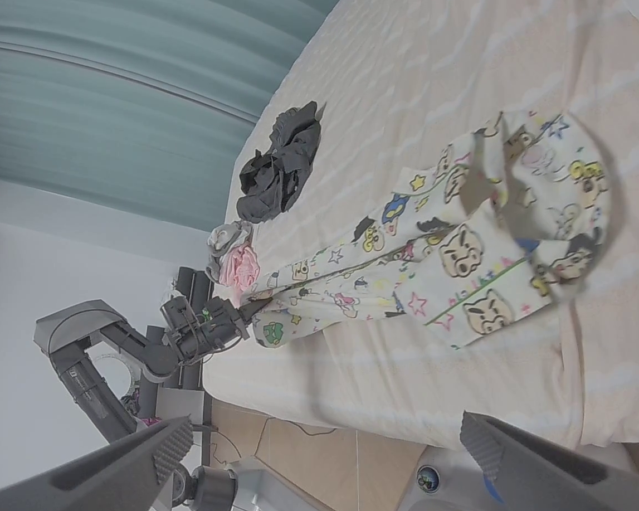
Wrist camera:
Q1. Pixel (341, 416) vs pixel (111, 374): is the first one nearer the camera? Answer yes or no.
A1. Yes

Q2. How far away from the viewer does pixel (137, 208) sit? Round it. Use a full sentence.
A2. In camera coordinates, pixel (137, 208) has a depth of 2.6m.

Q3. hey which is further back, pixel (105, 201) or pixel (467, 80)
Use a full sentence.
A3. Between pixel (105, 201) and pixel (467, 80), the one lying at greater depth is pixel (105, 201).

